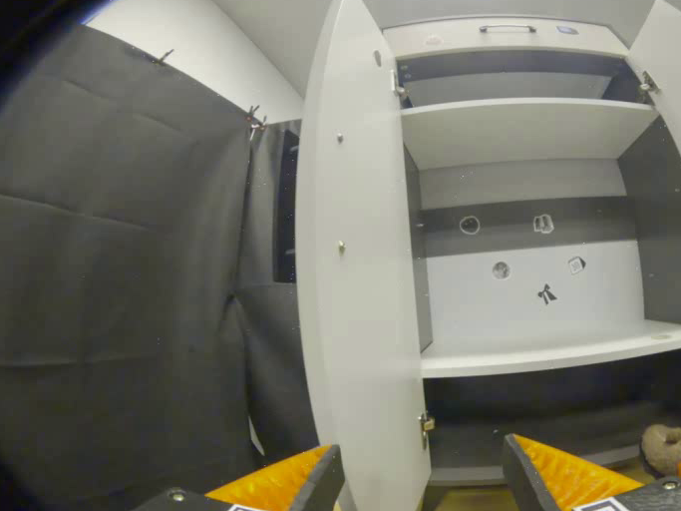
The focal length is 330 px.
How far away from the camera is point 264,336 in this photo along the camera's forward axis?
1073mm

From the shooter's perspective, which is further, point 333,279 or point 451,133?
point 451,133

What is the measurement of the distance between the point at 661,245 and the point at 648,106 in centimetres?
32.6

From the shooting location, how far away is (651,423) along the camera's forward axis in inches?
10.89

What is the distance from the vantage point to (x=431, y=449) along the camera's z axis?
41.3 centimetres

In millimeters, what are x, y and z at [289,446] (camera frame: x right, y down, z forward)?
(-237, 795, 995)

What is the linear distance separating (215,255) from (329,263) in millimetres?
984

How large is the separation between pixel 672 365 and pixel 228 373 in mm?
1216

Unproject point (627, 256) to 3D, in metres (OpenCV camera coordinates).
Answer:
(0.652, -0.015, 0.515)

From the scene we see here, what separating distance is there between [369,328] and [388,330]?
5.1cm

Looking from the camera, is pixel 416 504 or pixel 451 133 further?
pixel 451 133

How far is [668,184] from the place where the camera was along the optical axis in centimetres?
33.5

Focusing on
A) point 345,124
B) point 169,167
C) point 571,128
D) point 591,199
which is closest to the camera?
point 345,124

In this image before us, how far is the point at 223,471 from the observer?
0.76 m

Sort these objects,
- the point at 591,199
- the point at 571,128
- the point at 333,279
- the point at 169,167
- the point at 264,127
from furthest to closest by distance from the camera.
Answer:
1. the point at 264,127
2. the point at 169,167
3. the point at 591,199
4. the point at 571,128
5. the point at 333,279

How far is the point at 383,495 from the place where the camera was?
19.2 cm

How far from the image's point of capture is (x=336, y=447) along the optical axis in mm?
145

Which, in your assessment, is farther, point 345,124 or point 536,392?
point 536,392

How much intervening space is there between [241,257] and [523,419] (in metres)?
1.09

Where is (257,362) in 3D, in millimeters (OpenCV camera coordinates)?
(-314, 422, 1064)

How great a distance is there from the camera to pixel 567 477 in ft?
0.23

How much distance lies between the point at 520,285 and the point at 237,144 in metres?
1.29

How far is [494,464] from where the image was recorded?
0.33m
